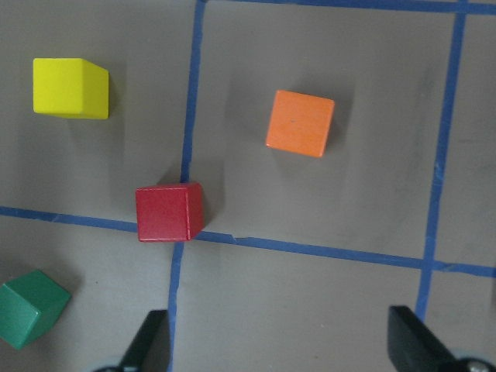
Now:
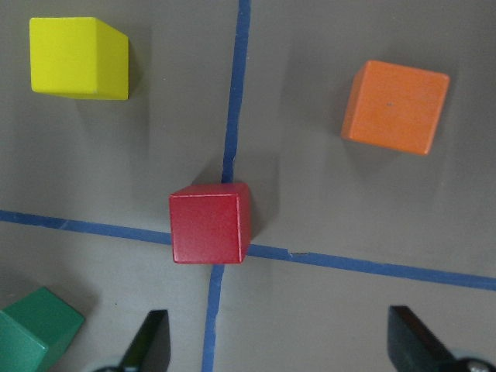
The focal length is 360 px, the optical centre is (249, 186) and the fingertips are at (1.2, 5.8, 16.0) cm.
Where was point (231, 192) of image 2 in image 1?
[182, 187]
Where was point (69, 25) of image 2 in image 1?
[62, 63]
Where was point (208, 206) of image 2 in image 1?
[164, 197]
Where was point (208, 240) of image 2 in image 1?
[164, 223]
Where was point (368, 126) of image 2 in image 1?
[278, 137]
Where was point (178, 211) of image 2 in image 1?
[142, 201]
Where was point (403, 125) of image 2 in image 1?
[303, 136]
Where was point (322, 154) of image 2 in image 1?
[256, 160]
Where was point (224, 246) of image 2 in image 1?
[176, 227]
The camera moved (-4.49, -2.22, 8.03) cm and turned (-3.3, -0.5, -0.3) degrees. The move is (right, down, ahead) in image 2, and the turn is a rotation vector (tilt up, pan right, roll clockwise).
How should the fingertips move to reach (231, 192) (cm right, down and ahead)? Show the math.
Match in image 1: (182, 187)
Lens distortion: small
Corrected for the turn = (182, 187) rotated by (3.3, 0.5, 0.3) degrees = (185, 166)
Disparity in x = 185 - 231 = -46 px
Pixels from centre = 185 - 249 = -64 px
Depth = (focal length * move right - pixels from centre * move ahead) / disparity = (360 * (-4.49) - (-64) * 8.03) / (-46) = (-1616.4 - (-513.92)) / (-46) = -1102.48 / (-46) = 24.0 cm
Right of the camera = (x - centre x) * depth / focal length = (231 - 249) * 24.0 / 360 = -1.2 cm
Down from the camera = (y - centre y) * depth / focal length = (192 - 186) * 24.0 / 360 = 0.4 cm
Offset = (right, down, depth) - fingertips = (-1.2, 0.4, 24.0) - (1.2, 5.8, 16.0) = (-2.4, -5.4, 8.0) cm
Is that point where the fingertips would close? no
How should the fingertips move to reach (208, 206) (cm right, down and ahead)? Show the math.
Match in image 1: (164, 197)
Lens distortion: small
Corrected for the turn = (164, 197) rotated by (3.3, 0.5, 0.3) degrees = (167, 176)
Disparity in x = 167 - 208 = -41 px
Pixels from centre = 167 - 249 = -82 px
Depth = (focal length * move right - pixels from centre * move ahead) / disparity = (360 * (-4.49) - (-82) * 8.03) / (-41) = (-1616.4 - (-658.46)) / (-41) = -957.94 / (-41) = 23.4 cm
Right of the camera = (x - centre x) * depth / focal length = (208 - 249) * 23.4 / 360 = -2.7 cm
Down from the camera = (y - centre y) * depth / focal length = (206 - 186) * 23.4 / 360 = 1.3 cm
Offset = (right, down, depth) - fingertips = (-2.7, 1.3, 23.4) - (1.2, 5.8, 16.0) = (-3.9, -4.5, 7.4) cm
Is that point where the fingertips would close? no
